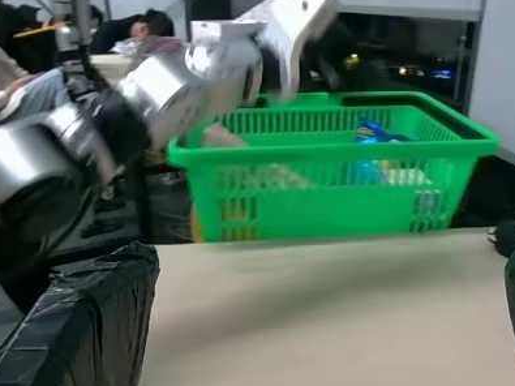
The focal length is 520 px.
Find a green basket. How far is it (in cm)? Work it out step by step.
Pixel: (291, 185)
Edge pixels: (187, 170), (476, 160)
Apparent size = sqrt((476 - 187)^2 + (170 - 160)^2) = 289 px
Real size: about 35.6 cm
Depth = focal length * real size / apparent size = 520 * 35.6 / 289 = 64.1 cm
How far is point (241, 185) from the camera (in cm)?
60.7
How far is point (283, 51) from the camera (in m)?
0.421
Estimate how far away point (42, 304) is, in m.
0.071
